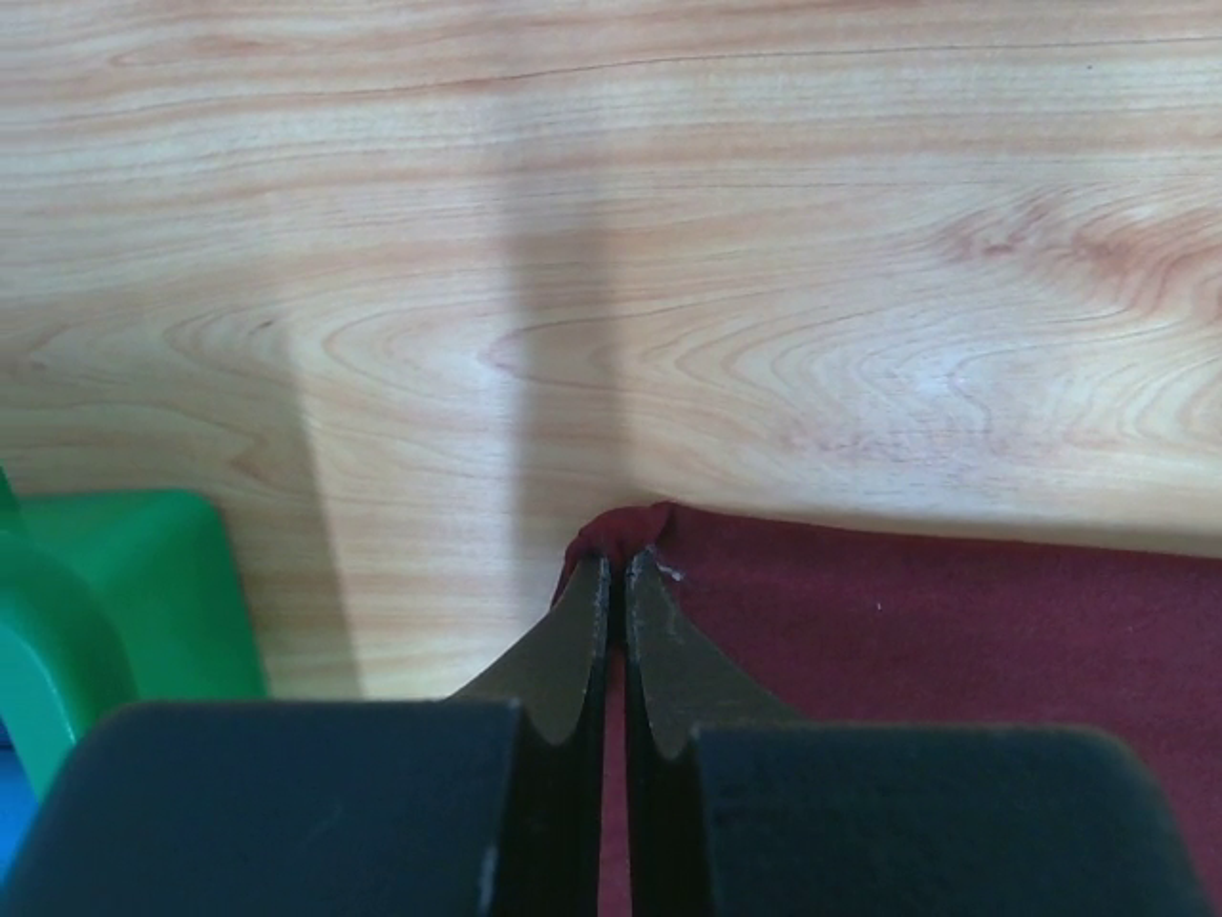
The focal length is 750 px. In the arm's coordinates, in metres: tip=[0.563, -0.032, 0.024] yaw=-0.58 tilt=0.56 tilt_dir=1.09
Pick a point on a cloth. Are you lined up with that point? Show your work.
Cloth: at (867, 629)
Going straight down, the gripper lands at: (620, 554)
Gap right in the image ~ 0.051 m
Gap up in the image ~ -0.014 m
Image right, in the arm's axes = (cos(yaw), sin(yaw)) = (cos(-0.58), sin(-0.58)) = (0.836, -0.548)
Image up, in the arm's axes = (-sin(yaw), cos(yaw)) = (0.548, 0.836)
Move = gap right * image right + gap up * image up = 0.051 * (0.836, -0.548) + (-0.014) * (0.548, 0.836) = (0.035, -0.040) m
New position = tip + move = (0.563, -0.032) + (0.035, -0.040) = (0.598, -0.072) m
Distance to move = sqrt(0.035**2 + (-0.040)**2) = 0.053 m
Lined up (within 0.02 m)? 0.053 >= 0.02, so no
